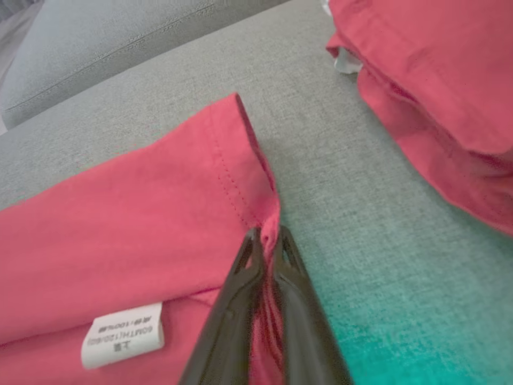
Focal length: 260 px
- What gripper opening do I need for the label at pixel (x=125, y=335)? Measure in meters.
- about 0.018 meters
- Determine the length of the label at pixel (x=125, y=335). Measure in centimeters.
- about 3.0 centimeters
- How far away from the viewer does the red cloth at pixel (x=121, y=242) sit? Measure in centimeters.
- about 11.2 centimeters
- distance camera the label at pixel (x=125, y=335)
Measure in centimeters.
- about 9.1 centimeters
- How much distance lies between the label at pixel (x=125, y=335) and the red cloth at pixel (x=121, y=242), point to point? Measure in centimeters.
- about 3.9 centimeters
